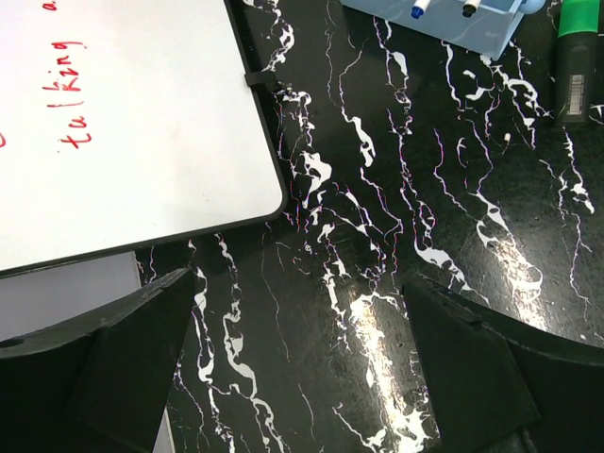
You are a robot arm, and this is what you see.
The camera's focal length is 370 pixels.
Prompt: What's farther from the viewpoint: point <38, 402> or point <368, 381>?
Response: point <368, 381>

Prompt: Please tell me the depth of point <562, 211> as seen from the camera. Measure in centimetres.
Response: approx. 30.4 cm

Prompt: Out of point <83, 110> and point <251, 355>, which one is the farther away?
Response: point <251, 355>

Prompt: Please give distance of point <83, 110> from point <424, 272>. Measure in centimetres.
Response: approx. 32.9 cm

